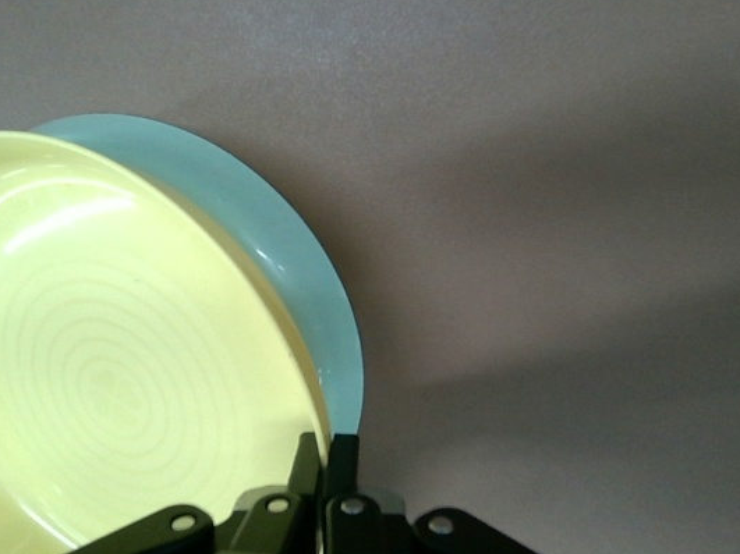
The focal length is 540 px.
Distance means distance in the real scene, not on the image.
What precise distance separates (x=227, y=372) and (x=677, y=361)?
0.140 metres

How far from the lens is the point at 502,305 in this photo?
17.4cm

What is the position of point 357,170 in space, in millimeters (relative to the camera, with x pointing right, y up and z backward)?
(-4, 34, -171)

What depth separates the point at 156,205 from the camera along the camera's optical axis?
156 mm

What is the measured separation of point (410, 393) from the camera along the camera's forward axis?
0.194 metres

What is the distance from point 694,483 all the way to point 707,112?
11.9cm

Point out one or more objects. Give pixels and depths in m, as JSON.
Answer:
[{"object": "green plate", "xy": [286, 258], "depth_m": 0.171}]

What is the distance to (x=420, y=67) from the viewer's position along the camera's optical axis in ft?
0.514

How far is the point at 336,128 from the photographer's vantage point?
168 millimetres

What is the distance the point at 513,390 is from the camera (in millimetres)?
184

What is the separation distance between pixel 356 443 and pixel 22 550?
152 mm

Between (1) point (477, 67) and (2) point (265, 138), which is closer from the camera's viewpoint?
(1) point (477, 67)

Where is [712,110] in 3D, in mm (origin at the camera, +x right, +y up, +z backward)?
(91, 44, -142)

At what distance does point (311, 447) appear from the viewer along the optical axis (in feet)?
0.490

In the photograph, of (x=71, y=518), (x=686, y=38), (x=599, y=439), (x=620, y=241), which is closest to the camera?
(x=686, y=38)

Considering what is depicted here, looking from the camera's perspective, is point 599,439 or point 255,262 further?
point 599,439

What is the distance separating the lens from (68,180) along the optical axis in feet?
0.528

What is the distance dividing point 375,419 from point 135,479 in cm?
9.1
